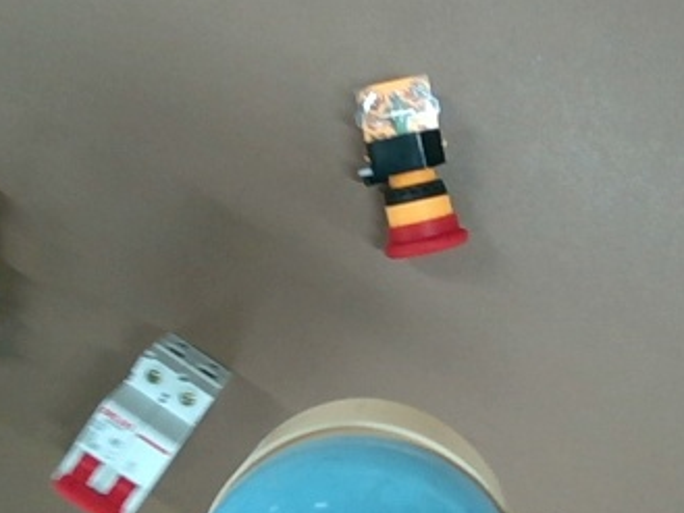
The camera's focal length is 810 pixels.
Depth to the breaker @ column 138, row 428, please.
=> 33.7 cm.
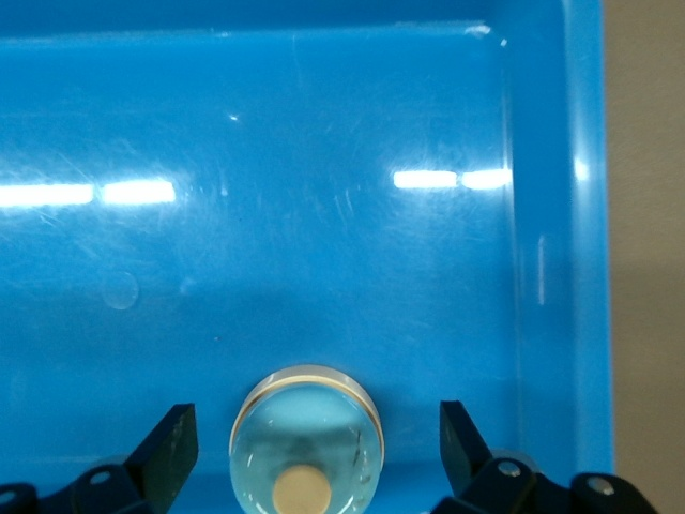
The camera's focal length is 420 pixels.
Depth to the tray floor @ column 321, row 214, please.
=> 17.6 cm.
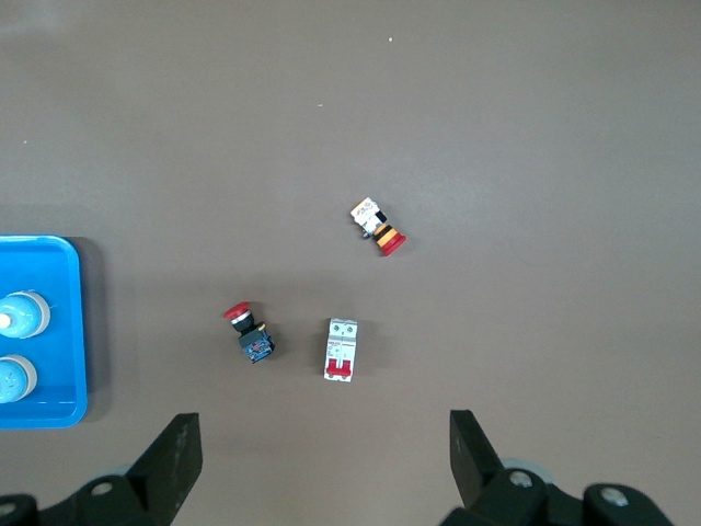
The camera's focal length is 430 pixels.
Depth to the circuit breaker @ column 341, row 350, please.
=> 52.9 cm.
